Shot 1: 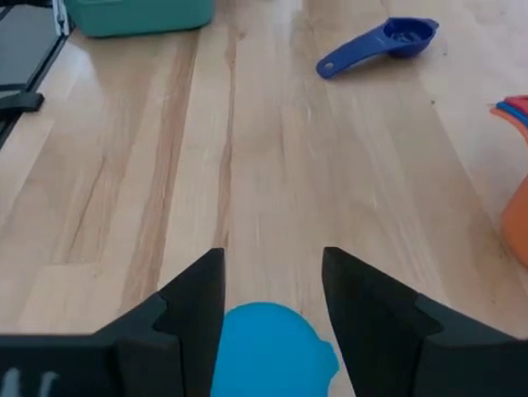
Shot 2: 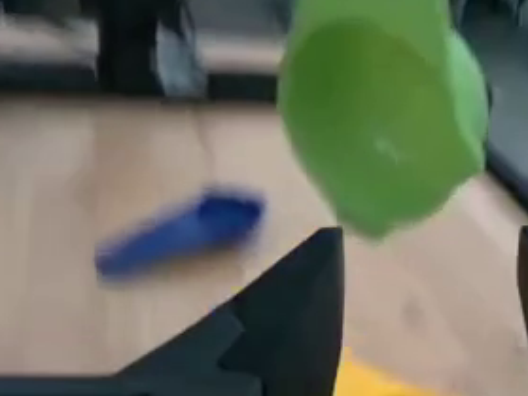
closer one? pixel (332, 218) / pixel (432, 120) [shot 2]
Pixel (432, 120) is closer.
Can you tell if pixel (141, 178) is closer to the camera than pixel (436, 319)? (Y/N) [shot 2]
N.
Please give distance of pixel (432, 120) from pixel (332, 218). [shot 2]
I'd say 37.9 centimeters.
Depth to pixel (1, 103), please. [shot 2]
The camera is 60.1 centimeters from pixel (1, 103).
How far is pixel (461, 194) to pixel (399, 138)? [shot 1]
Approximately 6.7 centimeters.
